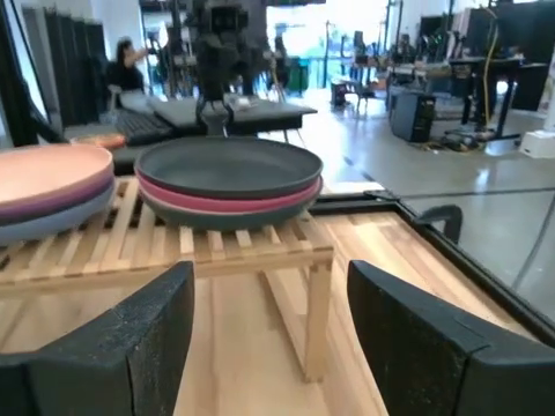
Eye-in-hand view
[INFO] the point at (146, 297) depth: 0.077 m
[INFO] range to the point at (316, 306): 0.370 m
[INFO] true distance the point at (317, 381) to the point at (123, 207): 0.292 m
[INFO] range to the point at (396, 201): 0.849 m
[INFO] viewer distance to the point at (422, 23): 5.328 m
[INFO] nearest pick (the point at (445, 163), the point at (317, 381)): the point at (317, 381)
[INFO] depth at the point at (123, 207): 0.423 m
